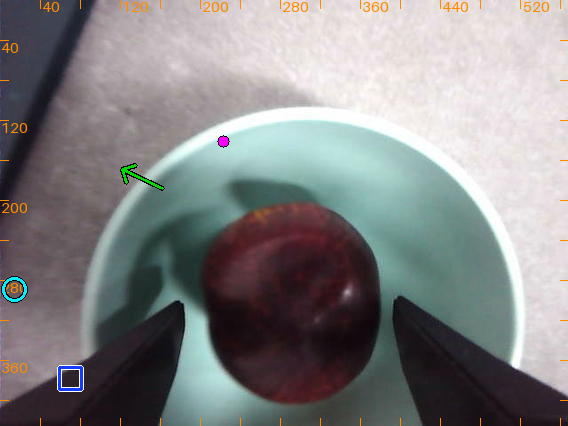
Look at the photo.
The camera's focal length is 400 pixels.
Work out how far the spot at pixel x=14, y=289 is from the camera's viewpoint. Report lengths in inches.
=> about 6.4 in
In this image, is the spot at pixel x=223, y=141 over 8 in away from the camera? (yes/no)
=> no
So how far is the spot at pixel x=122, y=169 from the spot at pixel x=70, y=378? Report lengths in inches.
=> about 3.9 in
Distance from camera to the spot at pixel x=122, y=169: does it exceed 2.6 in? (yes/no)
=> yes
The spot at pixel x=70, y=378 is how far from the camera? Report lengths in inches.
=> about 3.2 in
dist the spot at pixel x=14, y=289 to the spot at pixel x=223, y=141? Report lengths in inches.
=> about 4.7 in
